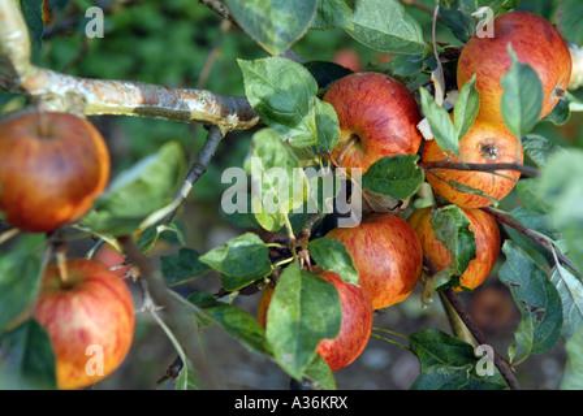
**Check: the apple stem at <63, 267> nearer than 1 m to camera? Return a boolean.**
True

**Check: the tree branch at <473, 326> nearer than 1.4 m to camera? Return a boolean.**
True

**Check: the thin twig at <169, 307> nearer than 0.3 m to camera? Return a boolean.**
False

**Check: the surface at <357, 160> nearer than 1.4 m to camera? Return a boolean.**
True

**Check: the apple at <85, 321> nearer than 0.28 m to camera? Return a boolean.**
False

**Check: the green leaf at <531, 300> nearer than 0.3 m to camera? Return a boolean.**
False

